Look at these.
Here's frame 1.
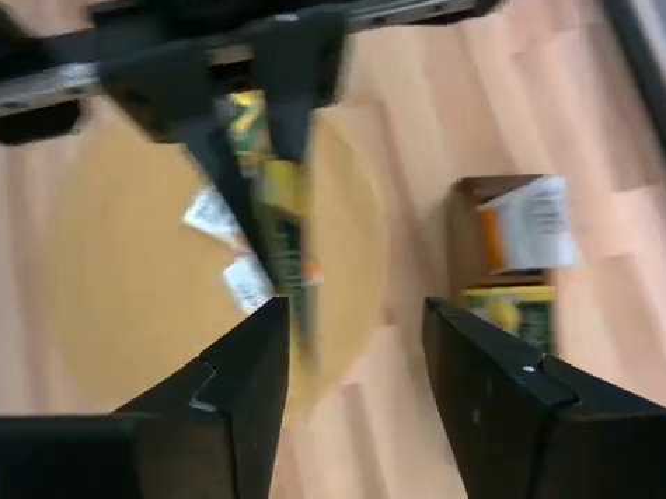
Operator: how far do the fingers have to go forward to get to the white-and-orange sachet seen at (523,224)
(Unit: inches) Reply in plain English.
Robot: It's 10.3 inches.
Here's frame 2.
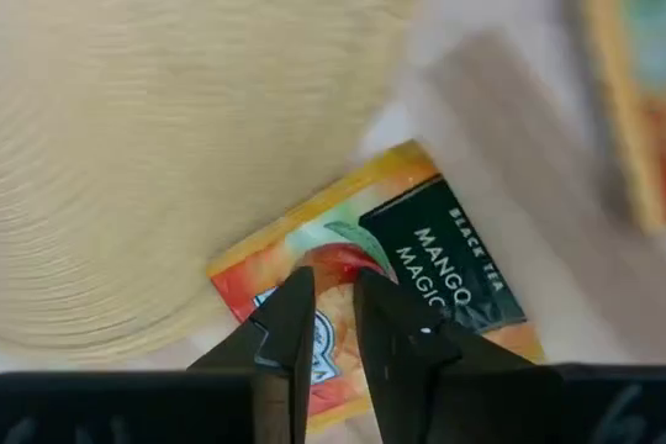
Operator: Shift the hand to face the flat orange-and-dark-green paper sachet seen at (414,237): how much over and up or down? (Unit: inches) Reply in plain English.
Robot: About 0.7 inches to the right and 0.6 inches up.
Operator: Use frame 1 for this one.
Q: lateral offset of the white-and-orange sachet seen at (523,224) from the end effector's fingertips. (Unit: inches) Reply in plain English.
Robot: I'd say 6.2 inches to the right.
